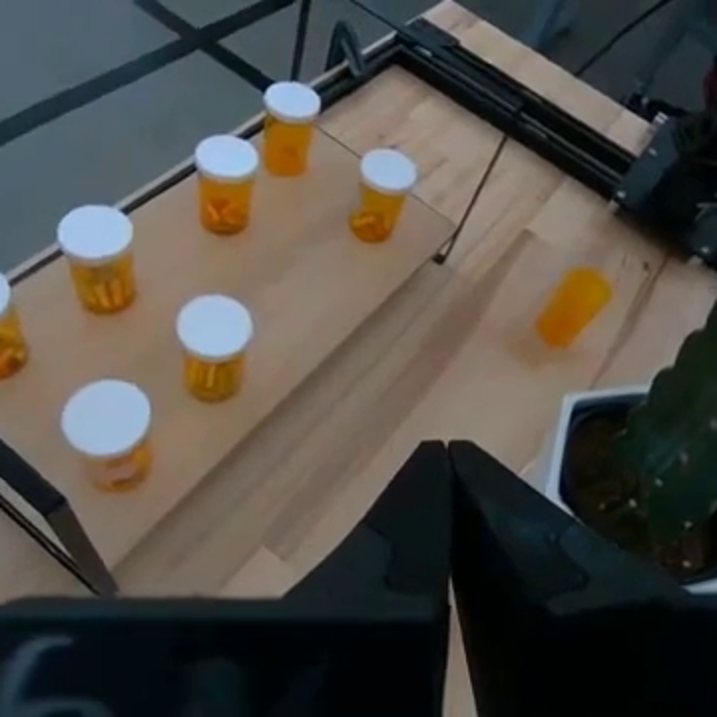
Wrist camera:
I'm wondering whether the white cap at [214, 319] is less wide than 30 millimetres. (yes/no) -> No.
